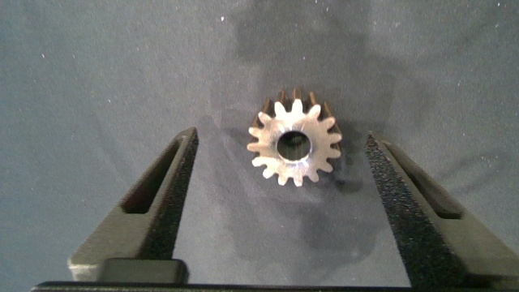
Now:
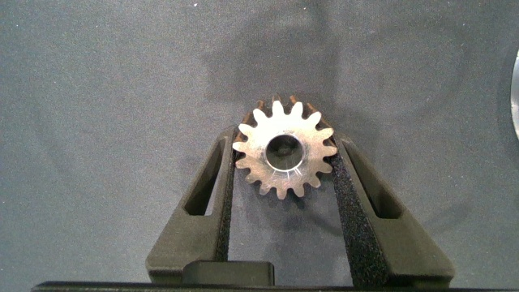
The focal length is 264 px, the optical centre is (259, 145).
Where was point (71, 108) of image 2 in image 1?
[125, 121]
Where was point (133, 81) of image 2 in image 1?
[174, 93]
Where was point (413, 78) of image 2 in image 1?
[442, 65]
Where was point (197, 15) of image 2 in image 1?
[224, 28]
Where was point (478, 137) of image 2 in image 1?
[514, 117]
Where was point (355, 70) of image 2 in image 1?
[381, 64]
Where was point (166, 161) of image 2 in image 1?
[209, 159]
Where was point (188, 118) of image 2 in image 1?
[225, 121]
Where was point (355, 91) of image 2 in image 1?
[382, 83]
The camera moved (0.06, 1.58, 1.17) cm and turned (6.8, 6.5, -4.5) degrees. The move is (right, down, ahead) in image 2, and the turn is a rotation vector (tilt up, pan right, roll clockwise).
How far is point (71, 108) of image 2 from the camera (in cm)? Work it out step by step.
In image 1: (125, 121)
Lens distortion: small
With the camera's turn undone = (125, 121) rotated by (-6.8, -6.5, 4.5) degrees = (87, 140)
Shift in y = 140 − 108 = 32 px
Pixels from centre = 140 − 145 = -5 px
Depth = (focal length × move down − pixels from centre × move ahead) / shift = (264 × 1.58 − (-5) × 1.17) / 32 = (417.12 − (-5.85)) / 32 = 422.97 / 32 = 13.2 cm
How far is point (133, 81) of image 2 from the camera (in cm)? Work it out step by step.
In image 1: (174, 93)
Lens distortion: small
With the camera's turn undone = (174, 93) rotated by (-6.8, -6.5, 4.5) degrees = (145, 116)
Shift in y = 116 − 81 = 35 px
Pixels from centre = 116 − 145 = -29 px
Depth = (focal length × move down − pixels from centre × move ahead) / shift = (264 × 1.58 − (-29) × 1.17) / 35 = (417.12 − (-33.93)) / 35 = 451.05 / 35 = 12.9 cm
